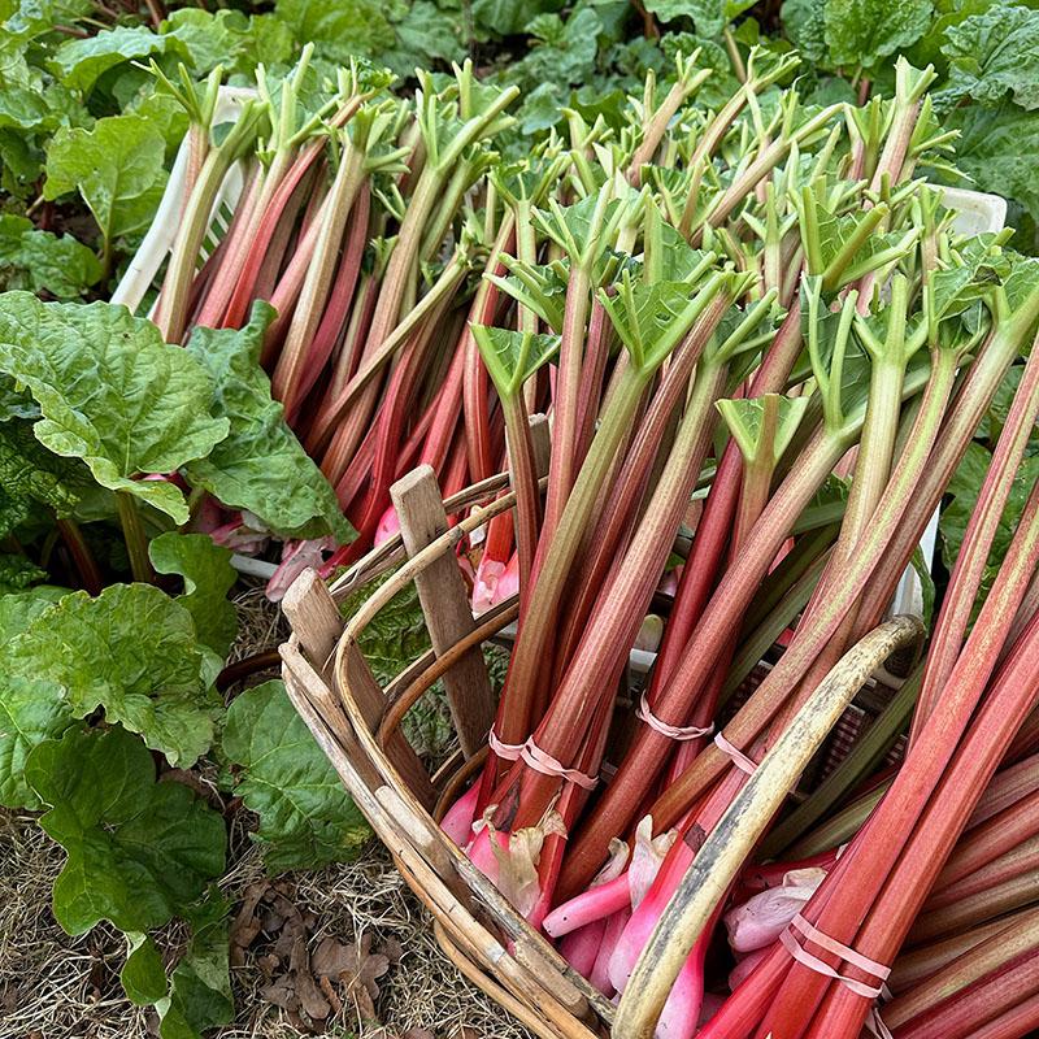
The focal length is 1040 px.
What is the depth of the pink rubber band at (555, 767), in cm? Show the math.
Edges: (520, 746), (591, 791)
Actual span ≈ 7.4 cm
Span in the image = √((591 − 520)² + (791 − 746)²) = 84 px
Depth = focal length × actual span / span in the image = 1040 × 7.4 / 84 = 91.6 cm
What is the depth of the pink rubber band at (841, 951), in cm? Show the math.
Edges: (792, 920), (887, 979)
Actual span ≈ 8.2 cm
Span in the image = √((887 − 792)² + (979 − 920)²) = 112 px
Depth = focal length × actual span / span in the image = 1040 × 8.2 / 112 = 76.1 cm
